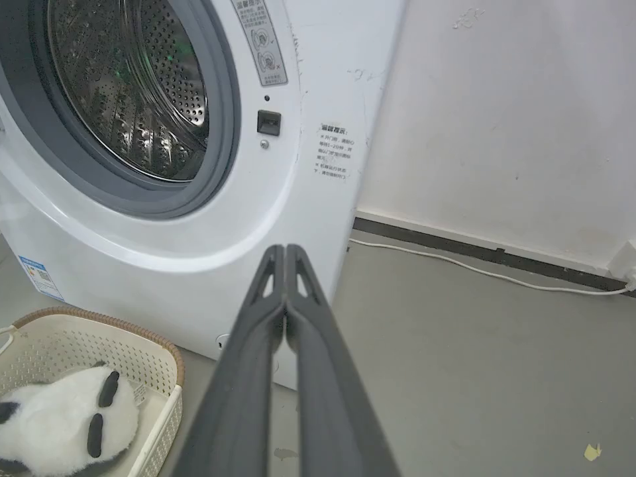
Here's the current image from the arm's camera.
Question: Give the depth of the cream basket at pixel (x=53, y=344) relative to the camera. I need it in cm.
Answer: Around 50.2 centimetres.

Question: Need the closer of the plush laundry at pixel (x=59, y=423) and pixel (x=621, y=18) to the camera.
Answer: The plush laundry at pixel (x=59, y=423).

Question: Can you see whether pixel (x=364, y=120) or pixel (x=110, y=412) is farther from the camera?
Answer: Pixel (x=110, y=412).

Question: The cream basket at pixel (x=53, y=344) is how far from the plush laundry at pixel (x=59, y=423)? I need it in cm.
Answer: Around 18.0 centimetres.

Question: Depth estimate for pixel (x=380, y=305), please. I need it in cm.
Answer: Around 79.2 centimetres.

